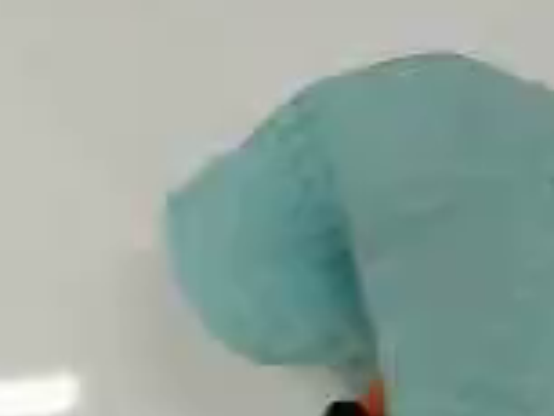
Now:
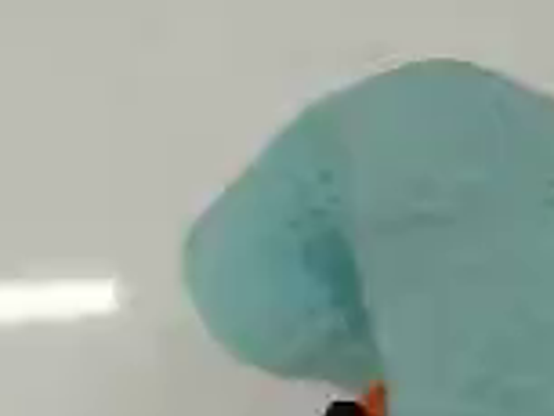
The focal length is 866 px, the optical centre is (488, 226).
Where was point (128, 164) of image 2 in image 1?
out of view
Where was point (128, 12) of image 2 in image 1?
out of view
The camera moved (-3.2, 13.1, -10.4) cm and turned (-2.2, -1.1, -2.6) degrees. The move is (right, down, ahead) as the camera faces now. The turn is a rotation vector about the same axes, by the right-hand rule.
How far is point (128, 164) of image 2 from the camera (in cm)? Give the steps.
In image 1: out of view, so can't triangulate
Depth by eye ≈ 28.2 cm
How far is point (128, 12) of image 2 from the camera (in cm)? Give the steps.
In image 1: out of view, so can't triangulate
Depth by eye ≈ 31.1 cm
